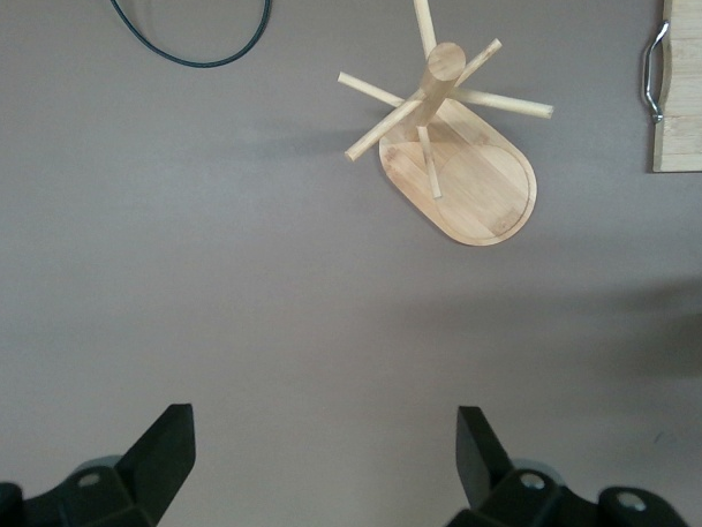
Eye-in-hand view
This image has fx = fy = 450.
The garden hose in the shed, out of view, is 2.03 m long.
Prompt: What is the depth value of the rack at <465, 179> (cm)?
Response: ~56.8 centimetres.

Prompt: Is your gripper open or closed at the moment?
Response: It's open.

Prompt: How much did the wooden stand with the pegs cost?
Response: I can't tell its price from the photo.

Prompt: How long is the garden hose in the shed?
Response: The garden hose is 2.03 m long.

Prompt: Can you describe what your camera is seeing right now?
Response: I'm looking at a plain grey surface with a light wooden stand that has several pegs and a rounded base. A dark cable curves in at the top left, and part of a pale wooden object with a metal handle shows at the top right. My two black gripper fingers are at the bottom of the view.

